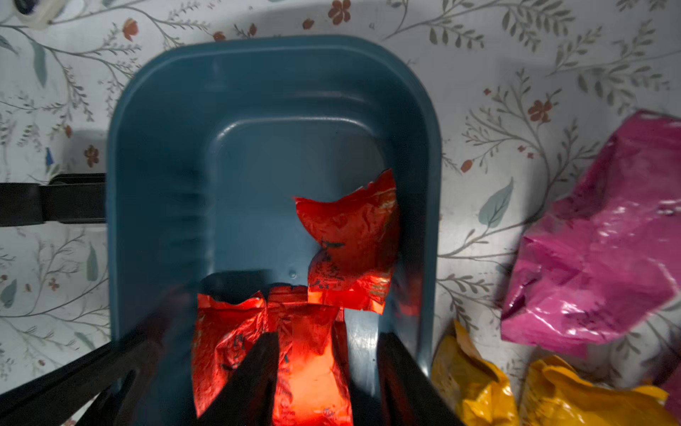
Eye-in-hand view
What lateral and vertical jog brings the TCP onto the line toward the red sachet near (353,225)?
In its own frame, the gripper should go toward the red sachet near (353,225) by 1.0 cm to the right and 2.8 cm up.

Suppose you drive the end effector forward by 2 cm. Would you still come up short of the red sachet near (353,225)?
Yes

